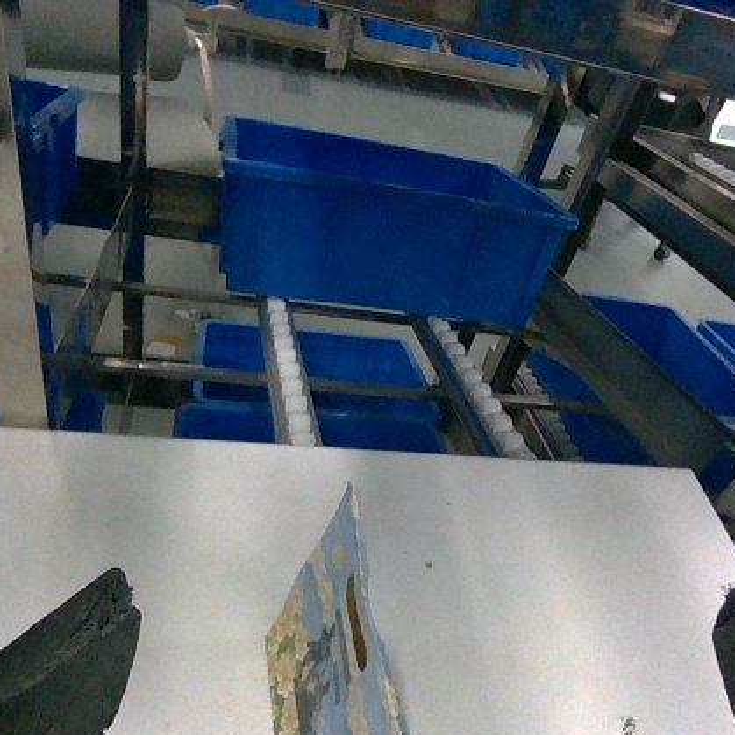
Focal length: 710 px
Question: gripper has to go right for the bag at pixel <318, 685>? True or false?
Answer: False.

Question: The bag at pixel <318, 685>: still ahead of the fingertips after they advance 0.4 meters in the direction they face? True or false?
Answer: False.

